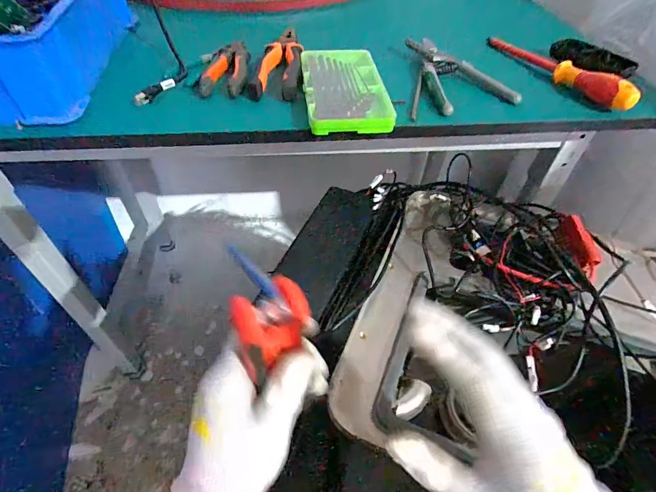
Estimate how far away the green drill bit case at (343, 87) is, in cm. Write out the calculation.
Opposite edges: (304, 98), (390, 98)
Real size across the line of sight ~ 10.9 cm
Apparent size = 390 - 304 = 86 px
Focal length ~ 380 px
Distance from the camera = focal length * real size / apparent size = 380 * 10.9 / 86 = 48.2 cm
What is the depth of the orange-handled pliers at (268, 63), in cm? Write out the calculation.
Opposite edges: (293, 29), (251, 98)
Real size across the line of sight ~ 11.4 cm
Apparent size = sqrt((293 - 251)**2 + (98 - 29)**2) = 81 px
Distance from the camera = focal length * real size / apparent size = 380 * 11.4 / 81 = 53.5 cm
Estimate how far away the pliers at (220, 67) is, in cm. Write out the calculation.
Opposite edges: (232, 43), (232, 97)
Real size across the line of sight ~ 7.5 cm
Apparent size = 97 - 43 = 54 px
Distance from the camera = focal length * real size / apparent size = 380 * 7.5 / 54 = 52.8 cm
